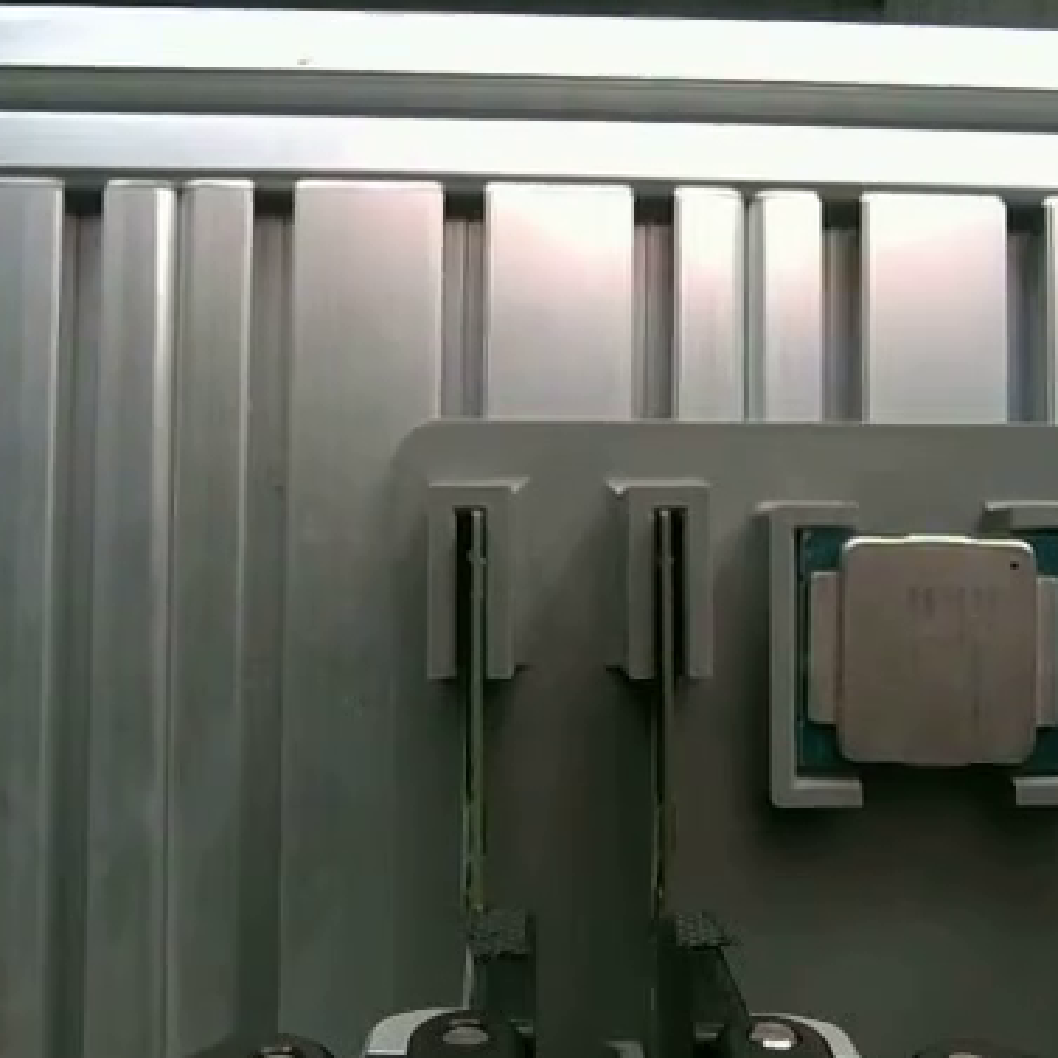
Operator: If the square silver processor were slid straight up to the top edge of the photo, would it still be in the left half?
Robot: no
Operator: Does the right side of the frame lie nearer to the square silver processor than the left side does?
Robot: yes
